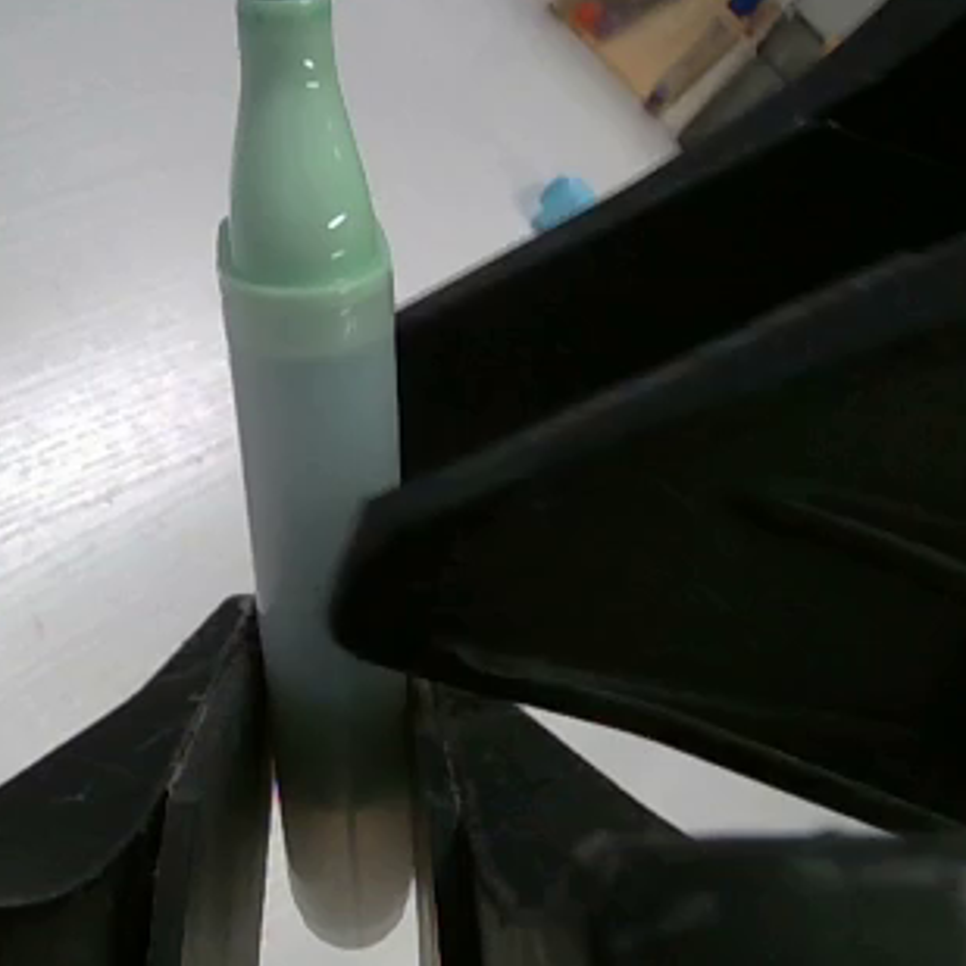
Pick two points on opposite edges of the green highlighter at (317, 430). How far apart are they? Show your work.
Physical size ≈ 1.3 cm
Edges: (239, 439), (398, 422)
Apparent size = √((398 - 239)² + (439 - 422)²) = 160 px
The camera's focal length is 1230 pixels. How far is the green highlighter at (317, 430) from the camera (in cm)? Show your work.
Distance from the camera = focal length · physical size / apparent size = 1230 · 1.3 / 160 = 10.0 cm
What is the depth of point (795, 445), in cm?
9.5
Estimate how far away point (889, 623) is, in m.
0.10
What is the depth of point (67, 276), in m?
0.40
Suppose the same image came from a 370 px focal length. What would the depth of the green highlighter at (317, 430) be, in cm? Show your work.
Distance from the camera = focal length · physical size / apparent size = 370 · 1.3 / 160 = 3.0 cm
